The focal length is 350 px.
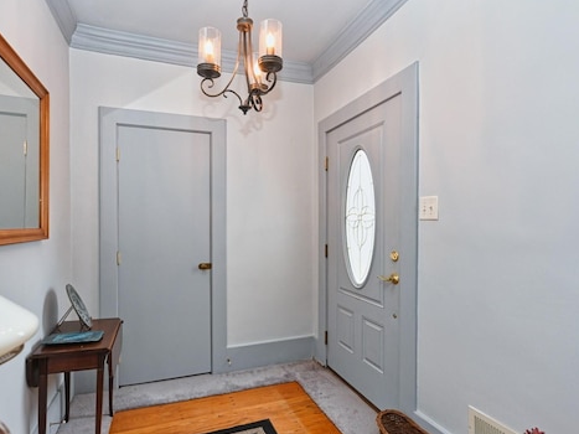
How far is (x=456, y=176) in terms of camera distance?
5.75 feet

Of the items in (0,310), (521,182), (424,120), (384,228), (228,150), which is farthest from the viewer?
(228,150)

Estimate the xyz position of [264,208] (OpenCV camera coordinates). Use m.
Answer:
(-0.22, -0.07, 3.03)

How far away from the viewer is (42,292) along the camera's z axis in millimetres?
1821

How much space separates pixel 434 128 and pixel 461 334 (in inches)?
40.3

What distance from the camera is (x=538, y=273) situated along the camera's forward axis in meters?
1.42

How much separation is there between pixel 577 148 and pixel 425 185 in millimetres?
690

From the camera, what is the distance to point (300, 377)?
9.20 ft

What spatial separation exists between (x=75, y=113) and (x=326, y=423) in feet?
8.85

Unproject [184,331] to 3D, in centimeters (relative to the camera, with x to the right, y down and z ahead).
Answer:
(-84, 92, 276)

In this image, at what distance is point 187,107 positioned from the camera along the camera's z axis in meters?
2.77

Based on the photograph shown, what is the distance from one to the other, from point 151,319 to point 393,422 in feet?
5.93

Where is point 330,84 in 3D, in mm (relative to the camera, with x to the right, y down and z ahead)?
(324, -1070, 2923)

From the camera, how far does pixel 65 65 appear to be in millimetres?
2333

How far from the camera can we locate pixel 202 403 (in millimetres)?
2399

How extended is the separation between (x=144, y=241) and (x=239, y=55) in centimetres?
158

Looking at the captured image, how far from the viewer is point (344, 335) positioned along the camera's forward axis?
2742 millimetres

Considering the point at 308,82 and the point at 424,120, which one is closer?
the point at 424,120

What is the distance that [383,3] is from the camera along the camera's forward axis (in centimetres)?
221

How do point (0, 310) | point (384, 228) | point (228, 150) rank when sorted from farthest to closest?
point (228, 150)
point (384, 228)
point (0, 310)

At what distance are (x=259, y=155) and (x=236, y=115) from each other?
38cm

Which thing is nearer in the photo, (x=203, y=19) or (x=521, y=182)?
(x=521, y=182)

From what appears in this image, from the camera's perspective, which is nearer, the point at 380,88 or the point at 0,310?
the point at 0,310
